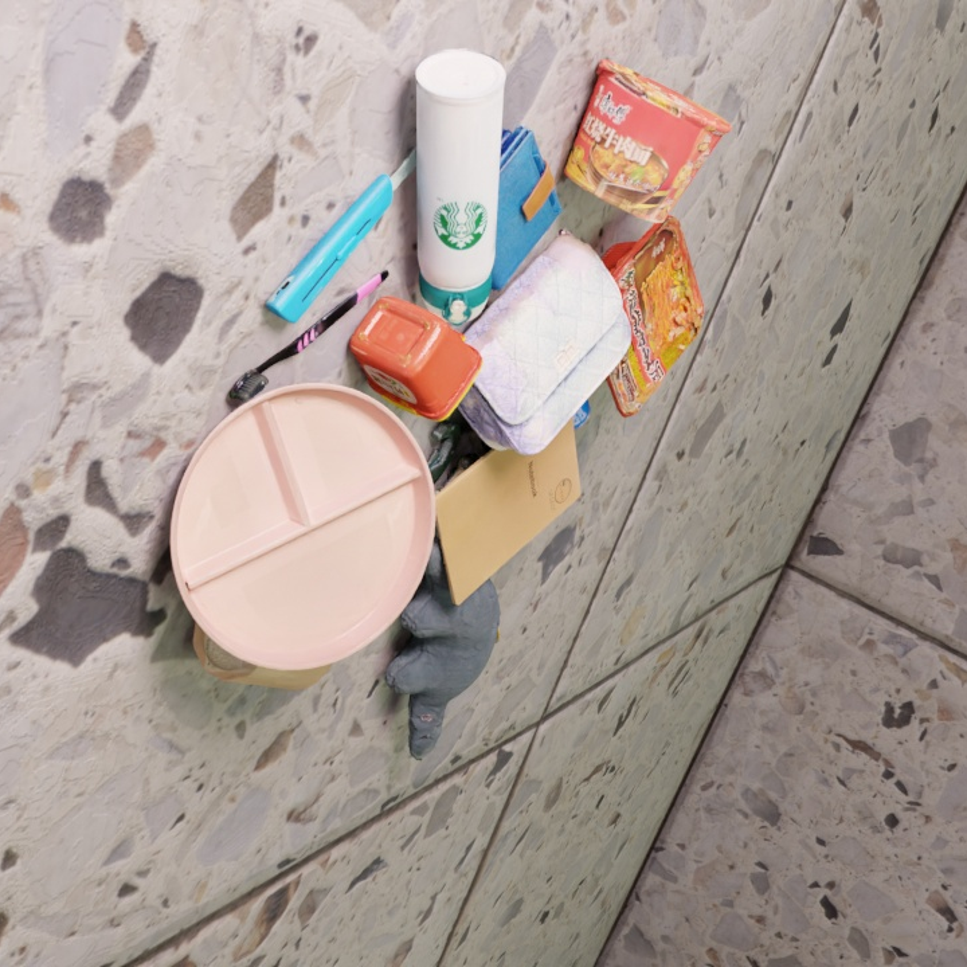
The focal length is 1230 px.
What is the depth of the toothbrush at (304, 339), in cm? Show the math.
Edge pixels: (227, 404), (385, 271)
Physical size parallel to the image plane ≈ 16.2 cm
Apparent size = sqrt((385 - 227)^2 + (404 - 271)^2) = 207 px
Distance from the camera = focal length * physical size / apparent size = 1230 * 16.2 / 207 = 96.3 cm
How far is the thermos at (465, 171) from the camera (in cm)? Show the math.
Edge pixels: (460, 49), (460, 328)
Physical size parallel to the image plane ≈ 22.1 cm
Apparent size = 328 - 49 = 279 px
Distance from the camera = focal length * physical size / apparent size = 1230 * 22.1 / 279 = 97.4 cm
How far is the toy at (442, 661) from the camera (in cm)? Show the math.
Edge pixels: (490, 580), (410, 755)
Physical size parallel to the image plane ≈ 21.3 cm
Apparent size = sqrt((490 - 410)^2 + (755 - 580)^2) = 192 px
Distance from the camera = focal length * physical size / apparent size = 1230 * 21.3 / 192 = 136.5 cm
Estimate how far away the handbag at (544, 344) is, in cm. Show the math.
Edge pixels: (611, 275), (470, 426)
Physical size parallel to the image plane ≈ 19.7 cm
Apparent size = sqrt((611 - 470)^2 + (426 - 275)^2) = 207 px
Distance from the camera = focal length * physical size / apparent size = 1230 * 19.7 / 207 = 117.1 cm
